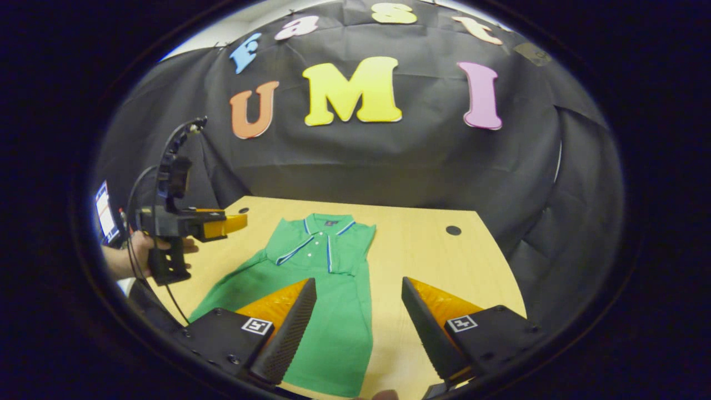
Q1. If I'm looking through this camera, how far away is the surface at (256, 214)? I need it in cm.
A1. Somewhere near 65.7 centimetres.

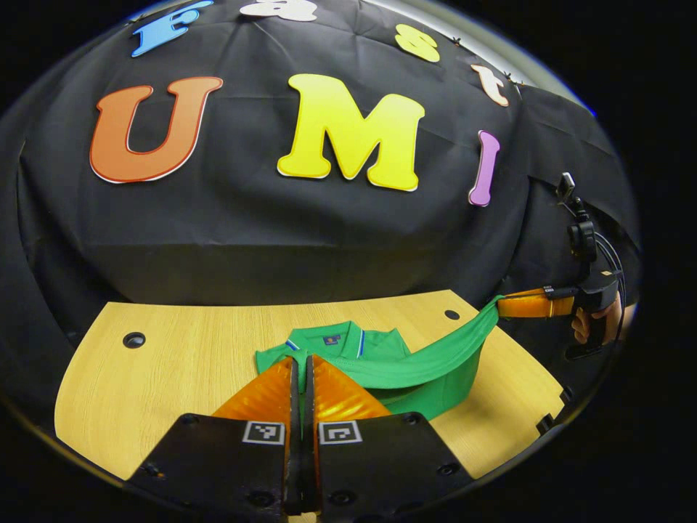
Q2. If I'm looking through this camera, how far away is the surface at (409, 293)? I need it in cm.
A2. Somewhere near 69.1 centimetres.

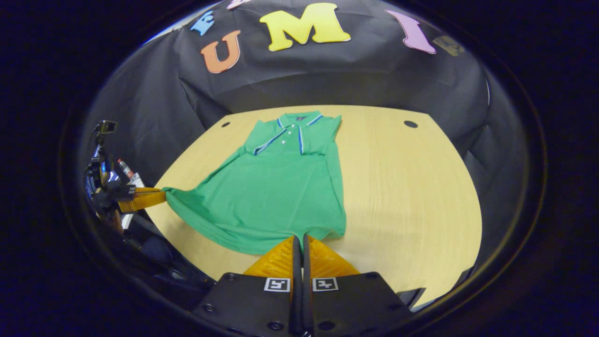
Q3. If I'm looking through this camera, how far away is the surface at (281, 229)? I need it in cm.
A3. Somewhere near 25.2 centimetres.

